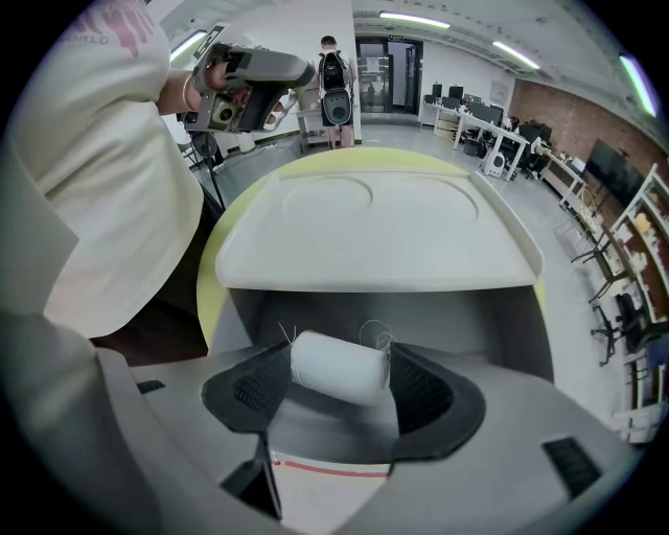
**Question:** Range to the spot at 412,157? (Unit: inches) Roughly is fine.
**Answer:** ~14 inches

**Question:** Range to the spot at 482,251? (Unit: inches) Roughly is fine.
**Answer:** ~4 inches

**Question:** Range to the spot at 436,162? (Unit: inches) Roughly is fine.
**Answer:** ~13 inches

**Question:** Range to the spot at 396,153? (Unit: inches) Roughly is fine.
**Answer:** ~15 inches

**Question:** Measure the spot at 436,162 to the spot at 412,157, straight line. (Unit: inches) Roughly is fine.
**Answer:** ~3 inches

